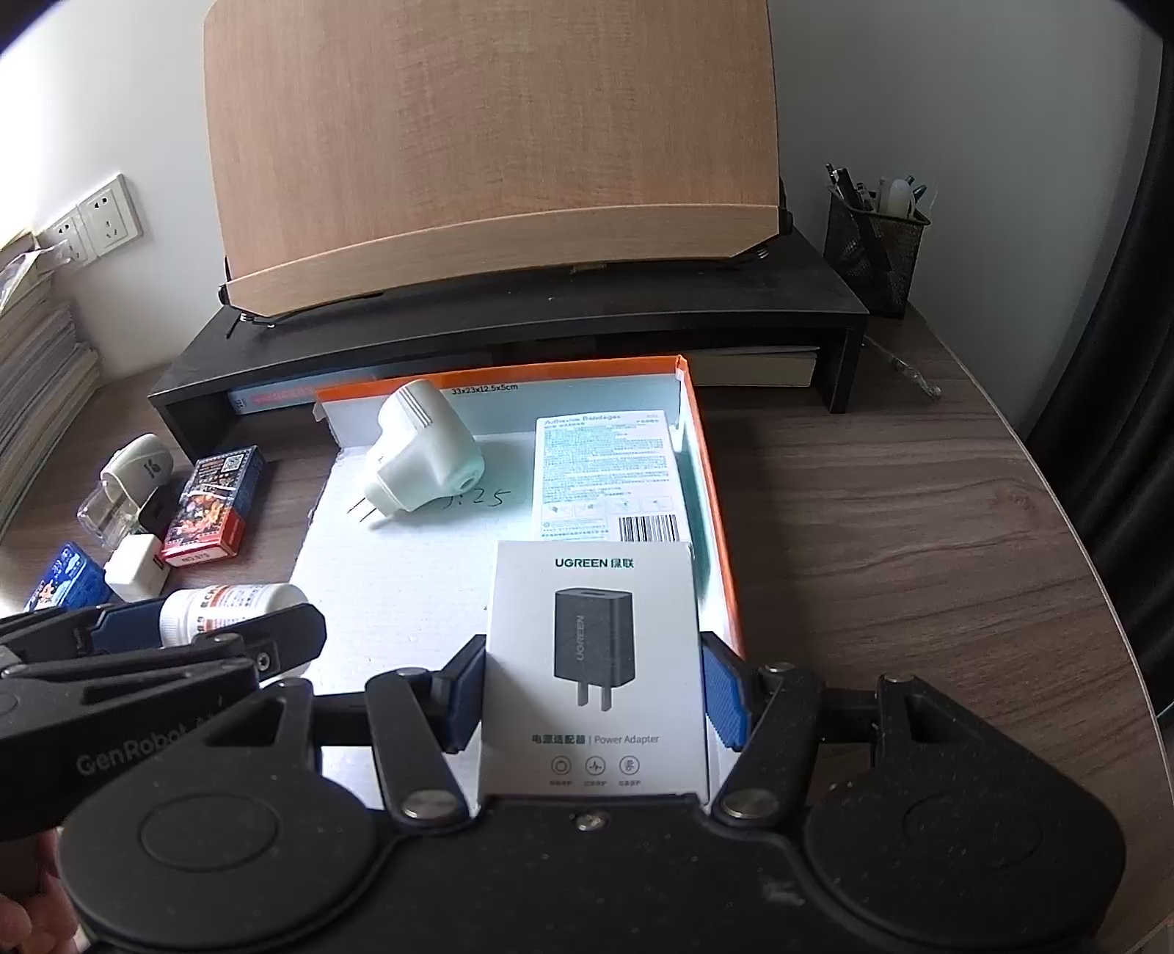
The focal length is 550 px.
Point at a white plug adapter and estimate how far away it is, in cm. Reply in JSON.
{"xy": [425, 456], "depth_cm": 26.6}
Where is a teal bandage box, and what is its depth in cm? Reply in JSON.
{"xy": [604, 470], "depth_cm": 26.0}
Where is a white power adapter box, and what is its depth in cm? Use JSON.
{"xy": [593, 660], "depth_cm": 12.3}
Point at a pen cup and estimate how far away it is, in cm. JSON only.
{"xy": [872, 235], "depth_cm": 35.6}
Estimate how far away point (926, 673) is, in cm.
21.0
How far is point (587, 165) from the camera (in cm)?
28.2
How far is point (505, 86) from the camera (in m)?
0.25
